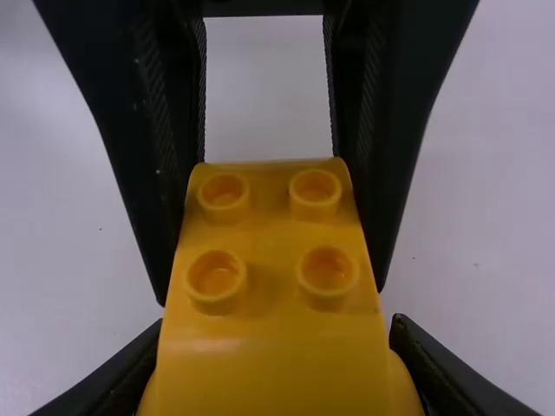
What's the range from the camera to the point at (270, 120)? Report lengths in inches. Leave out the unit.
7
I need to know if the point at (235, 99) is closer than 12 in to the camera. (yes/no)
Yes
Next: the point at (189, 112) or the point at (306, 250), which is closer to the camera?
point at (306, 250)
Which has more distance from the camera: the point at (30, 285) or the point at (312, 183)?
point at (30, 285)
